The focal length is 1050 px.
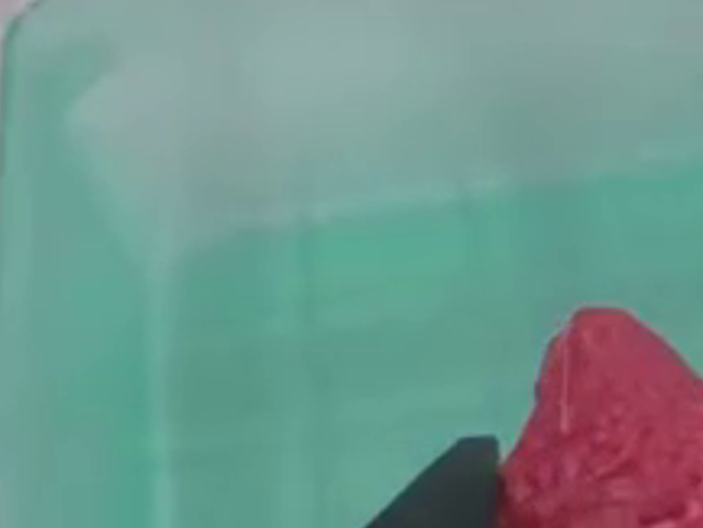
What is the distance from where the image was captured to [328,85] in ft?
0.782

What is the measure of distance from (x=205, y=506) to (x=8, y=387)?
0.061 m

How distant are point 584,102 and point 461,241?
0.046 m

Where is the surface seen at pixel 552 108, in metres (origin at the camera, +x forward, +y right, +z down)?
(0.253, 0.049, -0.038)

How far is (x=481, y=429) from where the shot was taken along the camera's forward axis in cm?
22.0

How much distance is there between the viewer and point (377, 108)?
0.245 meters

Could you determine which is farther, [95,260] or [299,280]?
[299,280]

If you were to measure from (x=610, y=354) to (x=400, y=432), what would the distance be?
126mm

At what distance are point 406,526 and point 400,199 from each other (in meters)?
0.181

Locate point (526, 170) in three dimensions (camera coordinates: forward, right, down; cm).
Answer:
(26.0, 4.4, -2.3)

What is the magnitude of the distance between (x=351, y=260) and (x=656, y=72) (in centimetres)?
8.6

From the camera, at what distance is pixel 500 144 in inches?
10.14

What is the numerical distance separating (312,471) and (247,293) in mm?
50

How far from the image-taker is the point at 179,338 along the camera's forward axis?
244 mm

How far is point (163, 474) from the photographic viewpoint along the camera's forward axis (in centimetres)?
22.3

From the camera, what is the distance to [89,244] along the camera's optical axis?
0.692ft

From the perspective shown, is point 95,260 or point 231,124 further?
point 231,124

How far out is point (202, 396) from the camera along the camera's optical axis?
234 mm

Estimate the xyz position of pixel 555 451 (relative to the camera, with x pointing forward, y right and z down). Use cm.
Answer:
(9.3, 1.8, 1.7)

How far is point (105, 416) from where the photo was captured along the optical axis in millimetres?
232
